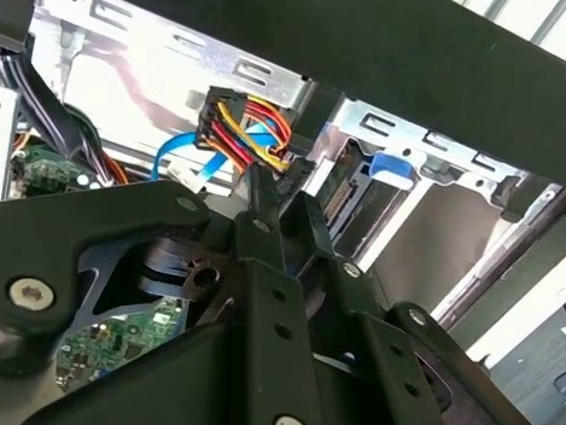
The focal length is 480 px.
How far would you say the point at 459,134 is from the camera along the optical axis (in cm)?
16.7

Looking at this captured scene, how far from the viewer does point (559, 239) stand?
7.89 inches

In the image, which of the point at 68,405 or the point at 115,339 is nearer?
the point at 68,405

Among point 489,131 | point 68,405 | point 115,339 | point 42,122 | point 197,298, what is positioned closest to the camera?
point 68,405

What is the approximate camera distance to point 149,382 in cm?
7.1

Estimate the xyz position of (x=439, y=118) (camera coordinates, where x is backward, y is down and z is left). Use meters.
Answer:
(-0.163, -0.031, -0.051)

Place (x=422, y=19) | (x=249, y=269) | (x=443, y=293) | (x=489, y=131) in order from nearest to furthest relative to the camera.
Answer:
(x=249, y=269) → (x=422, y=19) → (x=489, y=131) → (x=443, y=293)

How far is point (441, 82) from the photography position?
0.156 metres

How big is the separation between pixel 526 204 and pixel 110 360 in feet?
1.282

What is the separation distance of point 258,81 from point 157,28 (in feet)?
0.113

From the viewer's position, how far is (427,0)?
0.141m

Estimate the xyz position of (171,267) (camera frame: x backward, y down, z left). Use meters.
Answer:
(-0.113, 0.013, 0.027)

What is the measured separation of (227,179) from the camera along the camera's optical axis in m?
0.331

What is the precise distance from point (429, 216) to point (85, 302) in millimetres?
231

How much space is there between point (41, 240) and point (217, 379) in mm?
39

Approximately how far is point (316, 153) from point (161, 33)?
0.304ft

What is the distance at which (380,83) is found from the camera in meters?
0.153

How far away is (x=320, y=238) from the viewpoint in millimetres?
146

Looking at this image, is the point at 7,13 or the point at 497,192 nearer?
the point at 7,13

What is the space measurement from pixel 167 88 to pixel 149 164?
0.057 metres

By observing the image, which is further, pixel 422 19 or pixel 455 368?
pixel 422 19

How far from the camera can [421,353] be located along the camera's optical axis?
0.115 meters

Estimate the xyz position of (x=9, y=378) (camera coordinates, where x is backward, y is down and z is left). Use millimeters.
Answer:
(-67, 25, 41)
